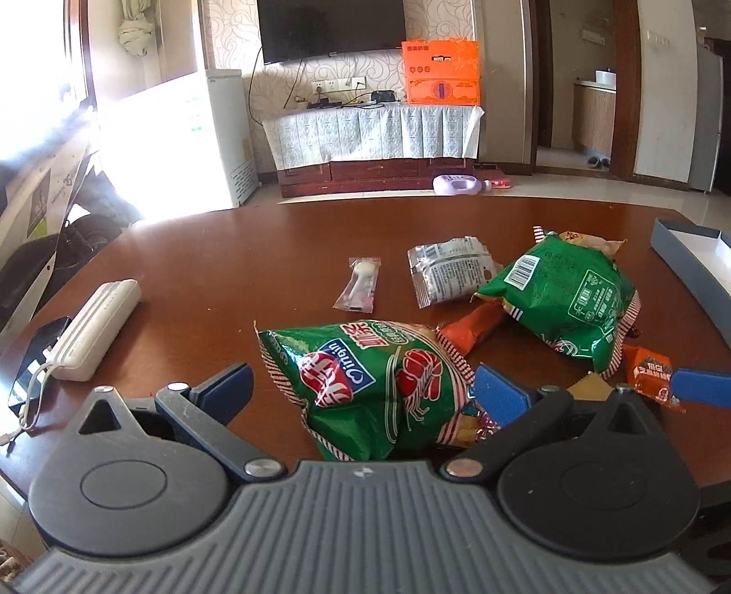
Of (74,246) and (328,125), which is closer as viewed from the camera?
(74,246)

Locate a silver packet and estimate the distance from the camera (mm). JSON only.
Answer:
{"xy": [448, 274], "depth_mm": 328}

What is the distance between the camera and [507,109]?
201.7 centimetres

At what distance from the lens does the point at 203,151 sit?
1700 mm

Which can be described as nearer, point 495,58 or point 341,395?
point 341,395

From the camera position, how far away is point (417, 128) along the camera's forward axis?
70.47 inches

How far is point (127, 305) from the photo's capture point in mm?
347

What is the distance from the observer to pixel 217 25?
68.60 inches

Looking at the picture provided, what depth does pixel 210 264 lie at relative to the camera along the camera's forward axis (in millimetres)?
445

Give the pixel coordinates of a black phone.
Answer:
(34,361)

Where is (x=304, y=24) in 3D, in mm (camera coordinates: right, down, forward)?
(-385, -1720, 1721)

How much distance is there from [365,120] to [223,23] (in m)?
1.40

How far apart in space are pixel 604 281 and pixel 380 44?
2.22m

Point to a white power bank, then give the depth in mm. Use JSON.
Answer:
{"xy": [92, 334], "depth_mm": 280}

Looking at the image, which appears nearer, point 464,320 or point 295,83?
point 464,320

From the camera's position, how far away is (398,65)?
6.376ft

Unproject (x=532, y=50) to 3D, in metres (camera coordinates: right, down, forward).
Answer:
(1.179, -1.633, 1.710)

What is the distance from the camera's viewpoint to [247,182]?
2.15m

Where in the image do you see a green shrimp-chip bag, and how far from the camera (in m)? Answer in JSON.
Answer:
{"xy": [366, 379], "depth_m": 0.168}

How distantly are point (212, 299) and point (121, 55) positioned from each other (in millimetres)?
2637

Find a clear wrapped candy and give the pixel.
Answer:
[359, 290]

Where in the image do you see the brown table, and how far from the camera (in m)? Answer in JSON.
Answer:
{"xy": [256, 256], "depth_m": 0.450}

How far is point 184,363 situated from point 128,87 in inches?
105.33
